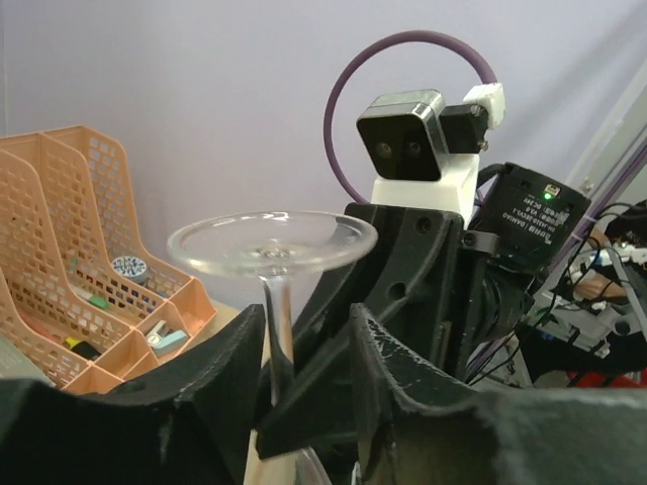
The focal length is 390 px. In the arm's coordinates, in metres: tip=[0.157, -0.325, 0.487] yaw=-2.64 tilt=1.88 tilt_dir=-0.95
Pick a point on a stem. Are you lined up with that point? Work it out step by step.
Stem: pixel (277, 285)
Spot straight below the gripper: (306, 312)
Error right in the picture ≈ -0.015 m
Error up in the picture ≈ -0.010 m (measured in the arm's xy plane; from this camera angle, the point appears above the landing spot)
Picture right, in the arm's axes = (cos(yaw), sin(yaw)) = (cos(-2.64), sin(-2.64)) = (-0.877, -0.481)
Picture up, in the arm's axes = (-sin(yaw), cos(yaw)) = (0.481, -0.877)
Move = error right × picture right + error up × picture up = -0.015 × (-0.877, -0.481) + (-0.010) × (0.481, -0.877) = (0.008, 0.016) m
Target = tip + move = (0.157, -0.325) + (0.008, 0.016) = (0.165, -0.309) m
Length of the move = √(0.008² + 0.016²) = 0.018 m
Lined up (within 0.02 m)? 0.018 < 0.02, so yes
